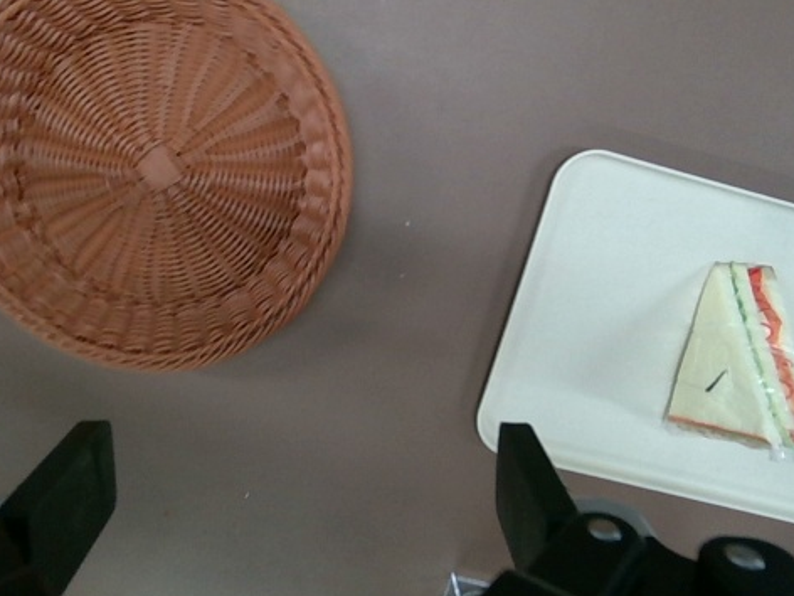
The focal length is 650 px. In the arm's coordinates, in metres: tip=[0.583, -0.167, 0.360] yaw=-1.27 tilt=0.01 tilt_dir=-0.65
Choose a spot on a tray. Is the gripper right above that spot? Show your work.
Tray: at (633, 231)
Spot straight below the gripper: (335, 229)
Error right in the picture ≈ 0.239 m
Error up in the picture ≈ -0.013 m
Picture right, in the arm's axes = (cos(yaw), sin(yaw)) = (cos(-1.27), sin(-1.27)) = (0.296, -0.955)
Picture up, in the arm's axes = (-sin(yaw), cos(yaw)) = (0.955, 0.296)
Move = error right * picture right + error up * picture up = 0.239 * (0.296, -0.955) + (-0.013) * (0.955, 0.296) = (0.058, -0.232) m
Target = tip + move = (0.583, -0.167) + (0.058, -0.232) = (0.641, -0.399) m
Length of the move = sqrt(0.058^2 + (-0.232)^2) = 0.239 m
Lined up (within 0.02 m)? 0.239 >= 0.02, so no
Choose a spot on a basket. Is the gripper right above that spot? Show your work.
Basket: at (143, 150)
Spot straight below the gripper: (335, 229)
Error right in the picture ≈ -0.145 m
Error up in the picture ≈ 0.055 m
Picture right, in the arm's axes = (cos(yaw), sin(yaw)) = (cos(-1.27), sin(-1.27)) = (0.296, -0.955)
Picture up, in the arm's axes = (-sin(yaw), cos(yaw)) = (0.955, 0.296)
Move = error right * picture right + error up * picture up = -0.145 * (0.296, -0.955) + 0.055 * (0.955, 0.296) = (0.010, 0.155) m
Target = tip + move = (0.583, -0.167) + (0.010, 0.155) = (0.593, -0.012) m
Length of the move = sqrt(0.010^2 + 0.155^2) = 0.155 m
Lined up (within 0.02 m)? 0.155 >= 0.02, so no
